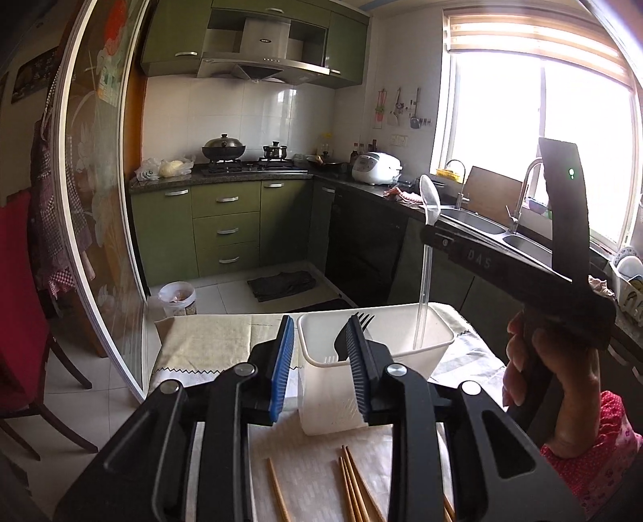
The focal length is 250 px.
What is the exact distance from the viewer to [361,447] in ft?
0.775

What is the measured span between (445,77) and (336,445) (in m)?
1.977

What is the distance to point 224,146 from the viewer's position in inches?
56.42

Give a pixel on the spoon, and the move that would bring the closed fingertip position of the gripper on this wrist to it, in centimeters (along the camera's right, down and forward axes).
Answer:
[429,197], offset (11.9, -10.6, 11.2)

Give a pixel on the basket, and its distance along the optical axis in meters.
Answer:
[402,317], 0.247 meters

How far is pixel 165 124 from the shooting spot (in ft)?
4.677

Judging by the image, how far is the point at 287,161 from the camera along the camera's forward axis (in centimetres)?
189.8

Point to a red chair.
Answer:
(16,321)

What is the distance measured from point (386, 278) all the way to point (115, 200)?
1514 mm

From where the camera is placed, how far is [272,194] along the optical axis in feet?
5.352

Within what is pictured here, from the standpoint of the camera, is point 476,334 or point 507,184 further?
point 507,184

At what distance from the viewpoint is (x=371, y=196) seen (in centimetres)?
125.5

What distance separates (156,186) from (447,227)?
155.4cm

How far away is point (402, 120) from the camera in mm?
1569

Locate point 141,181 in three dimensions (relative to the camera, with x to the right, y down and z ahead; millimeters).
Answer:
(-1152, -528, 1231)

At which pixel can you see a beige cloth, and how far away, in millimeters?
[209,341], 369 millimeters

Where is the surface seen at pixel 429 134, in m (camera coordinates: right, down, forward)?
(0.759, -0.891, 1.420)

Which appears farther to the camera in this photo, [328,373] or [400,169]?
[400,169]

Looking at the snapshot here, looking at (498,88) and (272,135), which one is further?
(272,135)

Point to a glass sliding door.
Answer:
(93, 201)

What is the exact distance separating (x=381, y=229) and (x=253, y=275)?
3.528ft

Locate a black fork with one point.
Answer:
(346, 341)

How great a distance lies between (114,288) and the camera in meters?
0.813
